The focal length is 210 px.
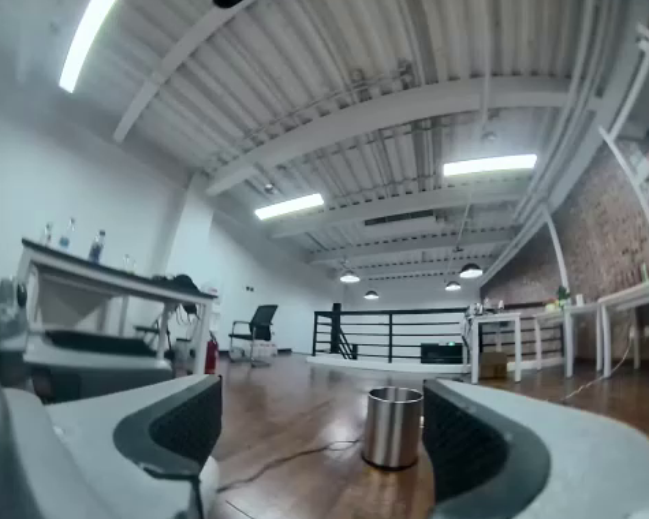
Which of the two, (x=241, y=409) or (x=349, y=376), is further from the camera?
(x=349, y=376)

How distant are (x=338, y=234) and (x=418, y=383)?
3.676 m

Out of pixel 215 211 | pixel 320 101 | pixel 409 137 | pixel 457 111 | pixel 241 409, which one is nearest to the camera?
pixel 241 409

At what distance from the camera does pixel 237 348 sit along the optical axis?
3109mm

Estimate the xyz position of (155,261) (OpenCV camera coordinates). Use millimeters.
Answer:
(-2330, -9, 2356)

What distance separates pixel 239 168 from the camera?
263.4 centimetres

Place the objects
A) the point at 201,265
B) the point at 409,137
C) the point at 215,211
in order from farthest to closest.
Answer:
the point at 215,211 > the point at 201,265 > the point at 409,137

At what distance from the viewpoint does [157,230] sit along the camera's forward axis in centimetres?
242.7

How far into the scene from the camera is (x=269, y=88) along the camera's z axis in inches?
73.18

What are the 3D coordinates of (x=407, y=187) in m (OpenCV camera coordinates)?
(1.415, -1.236, 3.307)

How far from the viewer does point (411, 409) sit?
2.010 ft

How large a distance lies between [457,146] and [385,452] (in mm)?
3303

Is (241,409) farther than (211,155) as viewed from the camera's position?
No

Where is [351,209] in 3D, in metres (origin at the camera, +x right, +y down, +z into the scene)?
(0.514, -0.944, 3.825)

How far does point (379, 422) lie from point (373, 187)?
3.362 metres

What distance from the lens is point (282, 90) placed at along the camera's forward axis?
1908 mm

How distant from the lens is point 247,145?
261.3 centimetres

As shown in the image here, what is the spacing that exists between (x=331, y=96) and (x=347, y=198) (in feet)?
6.304

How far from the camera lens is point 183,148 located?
8.231ft

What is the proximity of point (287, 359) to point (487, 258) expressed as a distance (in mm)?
6292

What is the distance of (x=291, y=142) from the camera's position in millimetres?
2298

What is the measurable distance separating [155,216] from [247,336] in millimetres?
2175

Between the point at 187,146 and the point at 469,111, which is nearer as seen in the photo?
the point at 469,111
